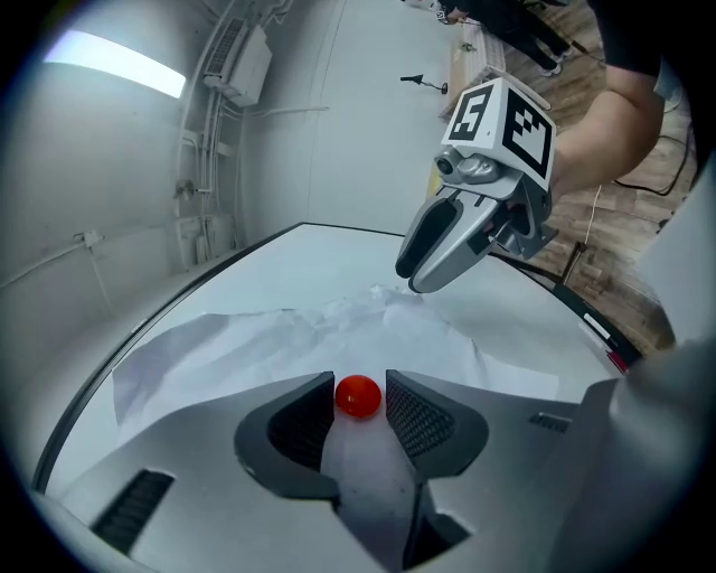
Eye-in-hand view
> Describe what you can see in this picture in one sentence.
A small red ball sits between the gripper's dark textured fingertips above a white table with a crumpled white sheet on it, while a person's arm reaches in beside a second gripper bearing black-and-white markers.
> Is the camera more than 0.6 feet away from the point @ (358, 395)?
No
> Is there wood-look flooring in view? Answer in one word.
Yes
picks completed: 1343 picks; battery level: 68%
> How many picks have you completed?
I have completed 1343 picks.
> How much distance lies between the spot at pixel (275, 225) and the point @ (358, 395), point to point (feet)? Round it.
About 8 feet
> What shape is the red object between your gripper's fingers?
It is round, like a ball.
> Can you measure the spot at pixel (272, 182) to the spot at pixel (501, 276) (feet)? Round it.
About 8 feet
